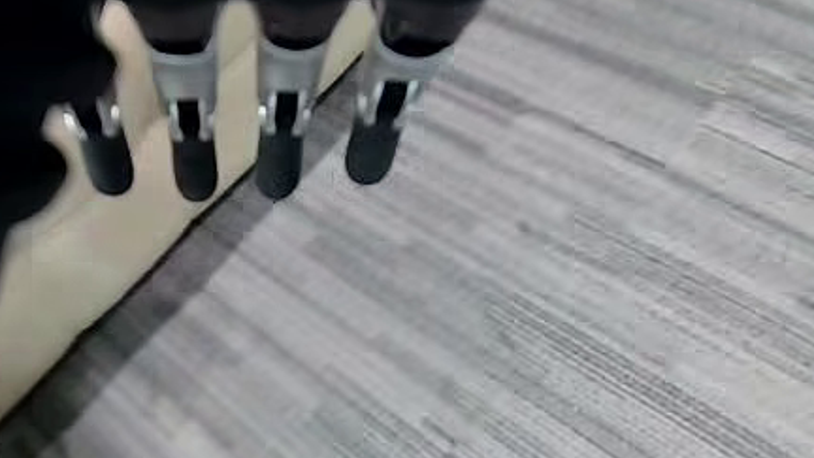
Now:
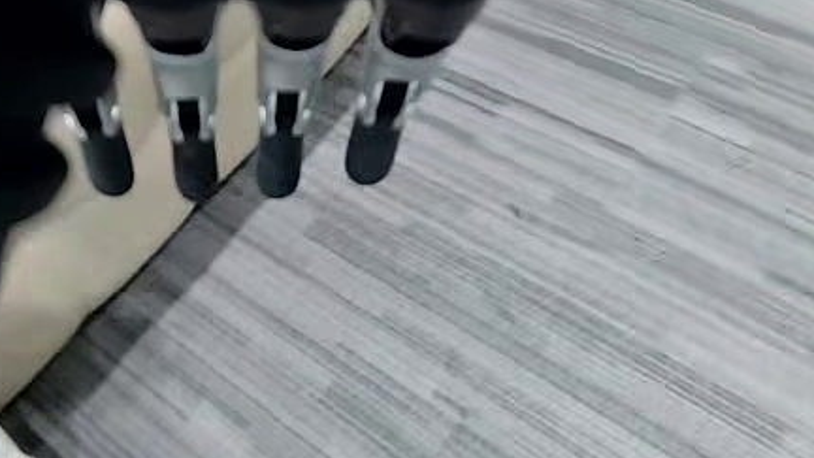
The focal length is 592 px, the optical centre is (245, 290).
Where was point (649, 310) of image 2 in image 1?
[663, 338]
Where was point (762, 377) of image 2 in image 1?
[785, 417]
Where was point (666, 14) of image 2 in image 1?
[705, 11]
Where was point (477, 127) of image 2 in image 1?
[492, 138]
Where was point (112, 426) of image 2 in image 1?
[101, 443]
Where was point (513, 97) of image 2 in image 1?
[533, 105]
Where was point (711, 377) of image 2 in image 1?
[727, 415]
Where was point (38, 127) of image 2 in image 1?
on the gripper
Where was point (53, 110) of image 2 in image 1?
on the gripper
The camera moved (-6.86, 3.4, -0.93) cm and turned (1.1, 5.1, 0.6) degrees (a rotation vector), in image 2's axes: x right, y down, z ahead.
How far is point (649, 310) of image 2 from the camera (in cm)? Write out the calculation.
Same point in image 1: (663, 338)
Lens distortion: small
Without the rotation = (663, 338) rotated by (-1.1, -5.1, -0.6) degrees = (590, 343)
Parallax in x = 590 − 649 = -59 px
Pixels from centre = 590 − 245 = 345 px
Depth = (focal length × move right − pixels from centre × move ahead) ÷ parallax = (592 × (-6.86) − 345 × (-0.93)) ÷ (-59) = (-4061.12 − (-320.85)) ÷ (-59) = -3740.27 ÷ (-59) = 63.4 cm
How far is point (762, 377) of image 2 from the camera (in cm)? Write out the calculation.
Same point in image 1: (785, 417)
Lens distortion: small
Without the rotation = (785, 417) rotated by (-1.1, -5.1, -0.6) degrees = (699, 414)
Parallax in x = 699 − 762 = -63 px
Pixels from centre = 699 − 245 = 454 px
Depth = (focal length × move right − pixels from centre × move ahead) ÷ parallax = (592 × (-6.86) − 454 × (-0.93)) ÷ (-63) = (-4061.12 − (-422.22)) ÷ (-63) = -3638.9 ÷ (-63) = 57.8 cm
